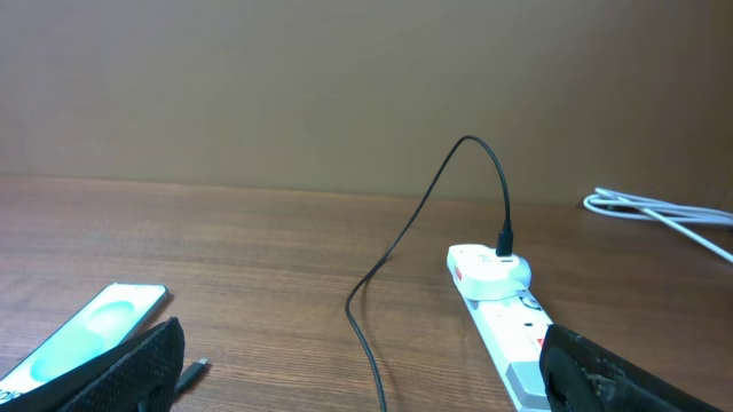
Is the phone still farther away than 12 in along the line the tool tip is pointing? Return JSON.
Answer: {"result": false}
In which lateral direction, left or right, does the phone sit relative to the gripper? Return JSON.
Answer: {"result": "left"}
